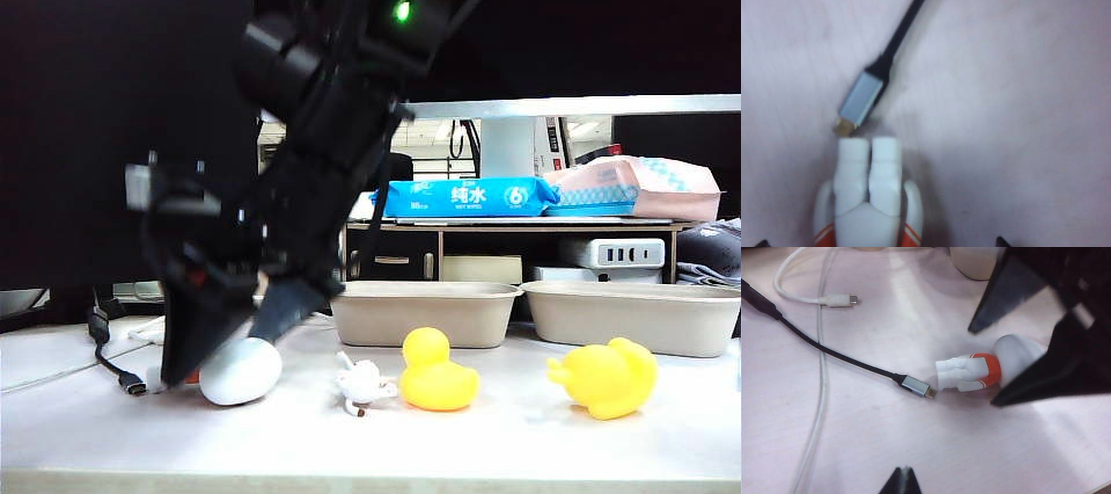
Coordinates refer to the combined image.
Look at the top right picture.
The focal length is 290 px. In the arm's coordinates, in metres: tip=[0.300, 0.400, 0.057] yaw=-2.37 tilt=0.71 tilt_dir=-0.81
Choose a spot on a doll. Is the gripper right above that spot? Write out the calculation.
Doll: pixel (867, 222)
Going straight down, the gripper lands at: (885, 241)
Error right in the picture: about -0.006 m
Error up in the picture: about 0.006 m
Picture right, in the arm's axes = (cos(yaw), sin(yaw)) = (cos(-2.37), sin(-2.37)) = (-0.717, -0.697)
Picture up, in the arm's axes = (-sin(yaw), cos(yaw)) = (0.697, -0.717)
Move = error right * picture right + error up * picture up = -0.006 * (-0.717, -0.697) + 0.006 * (0.697, -0.717) = (0.008, 0.000) m
New position = tip + move = (0.300, 0.400) + (0.008, 0.000) = (0.308, 0.400) m
Length of the move = sqrt(0.008^2 + 0.000^2) = 0.008 m
Lined up (within 0.02 m)? 0.008 < 0.02, so yes
